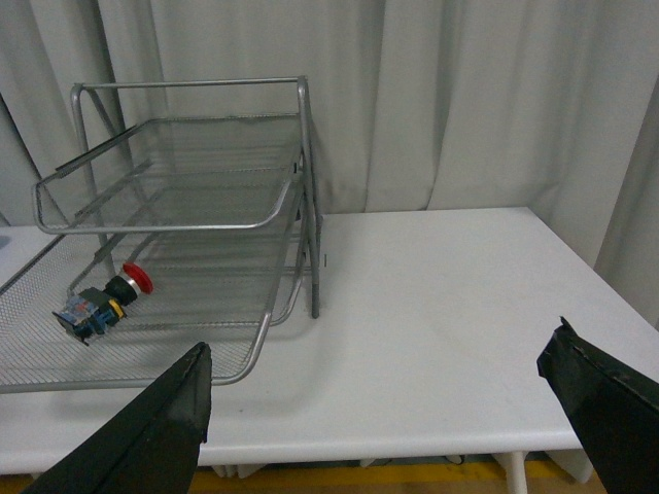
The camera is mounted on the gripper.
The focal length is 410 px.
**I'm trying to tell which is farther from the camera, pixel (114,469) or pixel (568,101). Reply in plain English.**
Of pixel (114,469) and pixel (568,101), the one farther from the camera is pixel (568,101).

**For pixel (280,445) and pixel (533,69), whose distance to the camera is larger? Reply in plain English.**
Of pixel (280,445) and pixel (533,69), the more remote from the camera is pixel (533,69).

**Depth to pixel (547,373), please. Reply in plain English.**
The camera is separated from pixel (547,373) by 4.0 inches.

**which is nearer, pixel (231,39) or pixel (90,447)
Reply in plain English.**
From the camera's viewpoint, the closer of pixel (231,39) and pixel (90,447) is pixel (90,447).

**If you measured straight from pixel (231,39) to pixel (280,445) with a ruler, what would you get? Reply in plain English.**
Taking depth into account, pixel (231,39) and pixel (280,445) are 21.7 inches apart.

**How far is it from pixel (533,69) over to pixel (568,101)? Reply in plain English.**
From pixel (533,69) to pixel (568,101) it is 3.5 inches.

